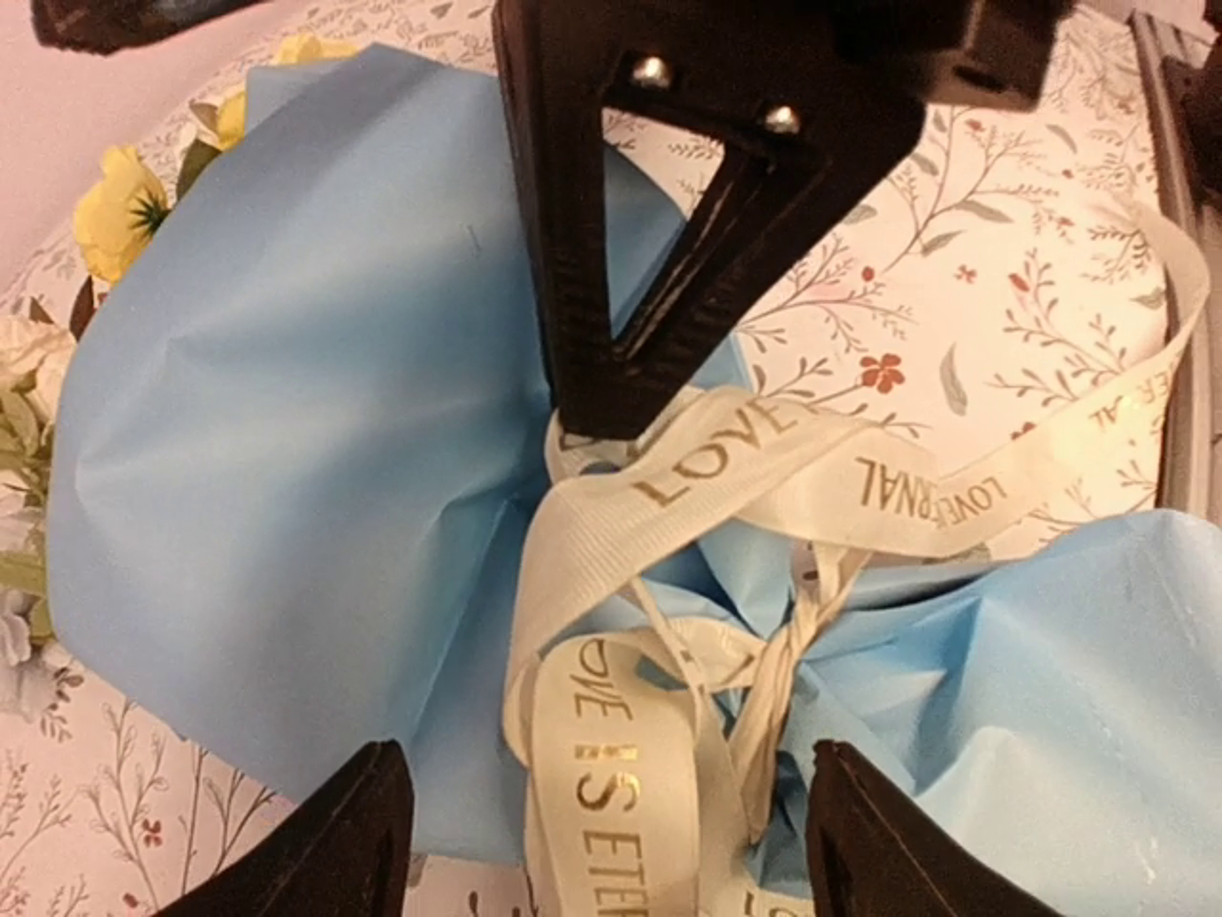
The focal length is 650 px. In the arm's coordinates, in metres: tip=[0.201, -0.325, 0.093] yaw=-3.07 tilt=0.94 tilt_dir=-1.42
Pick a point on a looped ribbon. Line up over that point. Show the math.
Looped ribbon: at (646, 803)
Spot straight below the gripper: (607, 779)
Error right in the image ~ 0.006 m
Error up in the image ~ -0.003 m
Image right, in the arm's axes = (cos(yaw), sin(yaw)) = (cos(-3.07), sin(-3.07)) = (-0.997, -0.072)
Image up, in the arm's axes = (-sin(yaw), cos(yaw)) = (0.072, -0.997)
Move = error right * image right + error up * image up = 0.006 * (-0.997, -0.072) + (-0.003) * (0.072, -0.997) = (-0.006, 0.003) m
New position = tip + move = (0.201, -0.325) + (-0.006, 0.003) = (0.195, -0.322) m
Distance to move = sqrt((-0.006)**2 + 0.003**2) = 0.007 m
Already lined up (within 0.02 m)? 0.007 < 0.02, so yes
